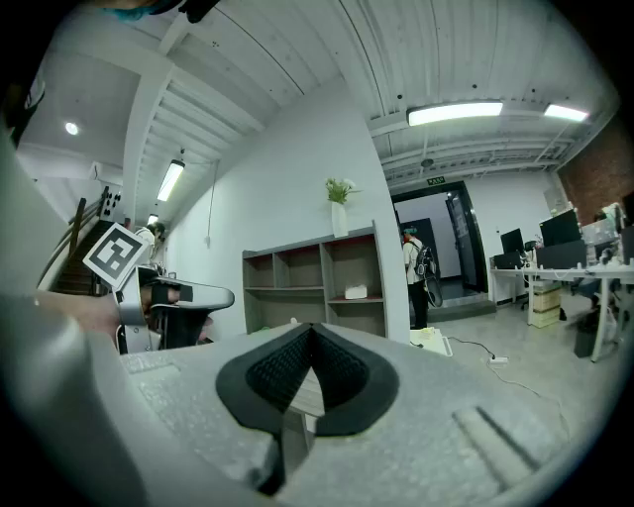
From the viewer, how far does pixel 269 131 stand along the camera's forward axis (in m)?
1.264

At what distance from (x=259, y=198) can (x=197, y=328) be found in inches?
46.98

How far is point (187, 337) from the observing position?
0.145 meters

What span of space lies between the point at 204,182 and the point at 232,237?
5.391 ft

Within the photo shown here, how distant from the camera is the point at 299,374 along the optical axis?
8.8cm

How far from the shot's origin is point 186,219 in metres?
2.322

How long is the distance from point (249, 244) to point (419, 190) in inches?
143.46

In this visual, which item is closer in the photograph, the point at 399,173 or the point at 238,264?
the point at 238,264

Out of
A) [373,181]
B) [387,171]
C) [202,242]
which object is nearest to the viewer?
[373,181]

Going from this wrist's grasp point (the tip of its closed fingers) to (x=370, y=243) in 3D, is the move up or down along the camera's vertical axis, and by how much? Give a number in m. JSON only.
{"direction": "up", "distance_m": 0.093}

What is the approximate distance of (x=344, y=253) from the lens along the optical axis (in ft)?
2.505

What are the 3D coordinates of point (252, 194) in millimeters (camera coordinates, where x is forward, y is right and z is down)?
(1232, -569, -505)

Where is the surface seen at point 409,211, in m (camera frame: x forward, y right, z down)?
(3.557, 2.492, -1.063)

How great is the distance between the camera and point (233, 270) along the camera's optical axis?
1.264 meters

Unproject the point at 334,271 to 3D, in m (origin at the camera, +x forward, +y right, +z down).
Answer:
(0.774, 0.095, 0.108)

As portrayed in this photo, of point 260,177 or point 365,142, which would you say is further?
point 260,177

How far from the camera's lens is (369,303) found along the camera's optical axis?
0.676 metres

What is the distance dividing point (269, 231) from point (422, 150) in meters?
2.565

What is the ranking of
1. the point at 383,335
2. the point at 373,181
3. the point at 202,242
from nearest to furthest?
the point at 383,335, the point at 373,181, the point at 202,242

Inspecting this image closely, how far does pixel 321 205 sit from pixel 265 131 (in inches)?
48.69

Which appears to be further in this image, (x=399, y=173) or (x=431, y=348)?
(x=399, y=173)

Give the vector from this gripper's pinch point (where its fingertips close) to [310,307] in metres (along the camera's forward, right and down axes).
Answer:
(0.720, -0.024, 0.269)

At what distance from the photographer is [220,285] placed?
137.1 cm

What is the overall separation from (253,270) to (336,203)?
0.730 m

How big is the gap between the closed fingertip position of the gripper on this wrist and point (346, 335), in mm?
31

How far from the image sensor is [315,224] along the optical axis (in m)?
0.868

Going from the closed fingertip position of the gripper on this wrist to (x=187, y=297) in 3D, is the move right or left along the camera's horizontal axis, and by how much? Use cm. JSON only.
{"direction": "left", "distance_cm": 14.1}
